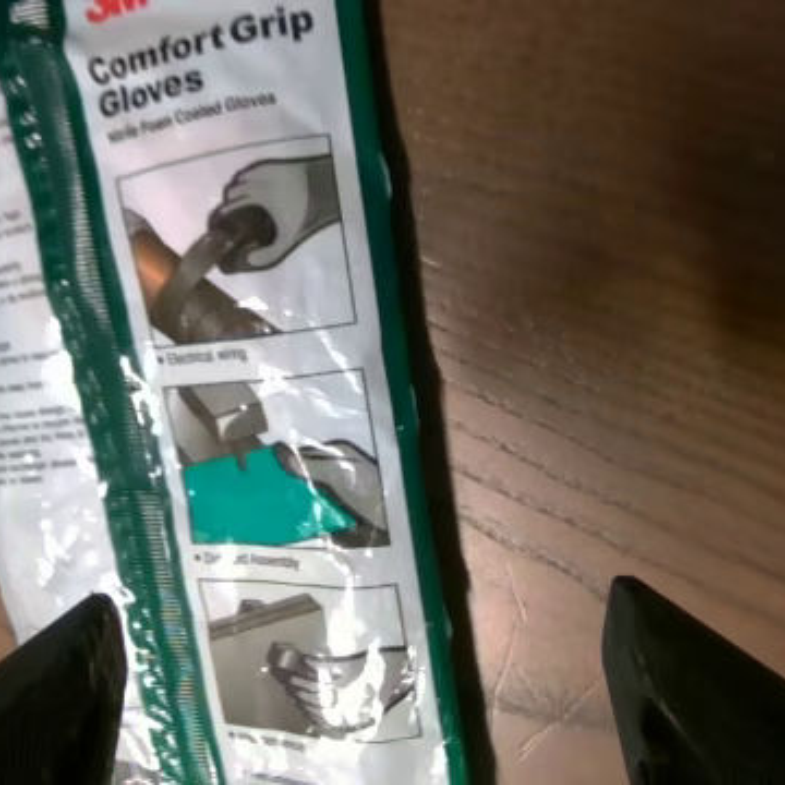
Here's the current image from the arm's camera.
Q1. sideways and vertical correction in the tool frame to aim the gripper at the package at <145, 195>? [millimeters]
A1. 45 millimeters to the left / 46 millimeters up

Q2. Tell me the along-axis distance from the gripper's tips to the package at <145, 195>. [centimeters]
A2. 8.4 centimeters

